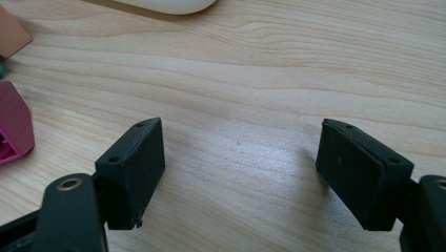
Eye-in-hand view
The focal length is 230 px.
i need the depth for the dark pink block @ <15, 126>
Depth: 10 cm.
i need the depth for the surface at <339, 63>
Depth: 13 cm.
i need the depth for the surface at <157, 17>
Depth: 15 cm.
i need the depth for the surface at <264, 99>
Depth: 12 cm.
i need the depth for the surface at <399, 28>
Depth: 15 cm.
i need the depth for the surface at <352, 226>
Depth: 9 cm.
